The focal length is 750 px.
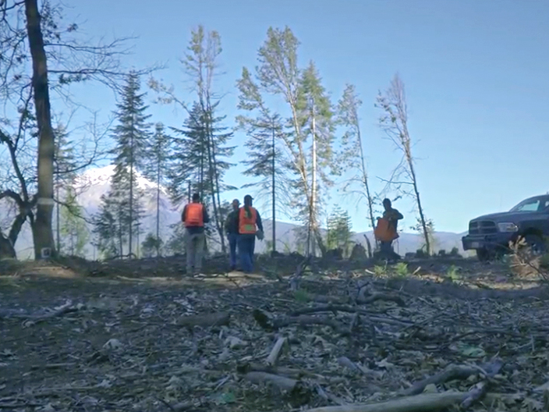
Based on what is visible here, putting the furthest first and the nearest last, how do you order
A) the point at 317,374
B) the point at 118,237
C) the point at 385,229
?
the point at 118,237
the point at 385,229
the point at 317,374

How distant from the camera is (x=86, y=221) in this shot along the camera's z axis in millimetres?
18959

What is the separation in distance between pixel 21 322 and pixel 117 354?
2.20 meters

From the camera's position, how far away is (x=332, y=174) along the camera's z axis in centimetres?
3671

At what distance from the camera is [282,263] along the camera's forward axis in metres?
18.1

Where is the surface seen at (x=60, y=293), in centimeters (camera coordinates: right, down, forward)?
(-295, 122, 1074)

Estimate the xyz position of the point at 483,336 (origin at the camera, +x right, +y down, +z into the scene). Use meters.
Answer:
(1.69, 1.06, 5.99)

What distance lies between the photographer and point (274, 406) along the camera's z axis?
15.0 ft

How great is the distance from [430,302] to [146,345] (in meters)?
3.24

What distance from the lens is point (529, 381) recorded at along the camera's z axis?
455 cm

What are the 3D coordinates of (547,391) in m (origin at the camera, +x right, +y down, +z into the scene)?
(1.41, 0.96, 3.81)

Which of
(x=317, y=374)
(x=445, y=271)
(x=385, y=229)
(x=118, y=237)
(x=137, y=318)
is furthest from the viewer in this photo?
(x=118, y=237)

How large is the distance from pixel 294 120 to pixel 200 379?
31205 mm

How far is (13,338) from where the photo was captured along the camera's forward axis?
7.59m

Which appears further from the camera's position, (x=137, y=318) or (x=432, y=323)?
(x=137, y=318)

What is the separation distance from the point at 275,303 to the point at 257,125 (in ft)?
97.2

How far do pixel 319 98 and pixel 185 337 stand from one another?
2970 cm

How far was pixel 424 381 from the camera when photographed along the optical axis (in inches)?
177

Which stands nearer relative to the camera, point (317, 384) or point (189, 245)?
point (317, 384)

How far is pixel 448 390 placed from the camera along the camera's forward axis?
4.44m

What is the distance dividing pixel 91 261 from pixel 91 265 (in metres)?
1.10

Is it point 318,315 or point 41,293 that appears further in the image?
point 41,293

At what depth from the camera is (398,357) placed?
18.2 ft
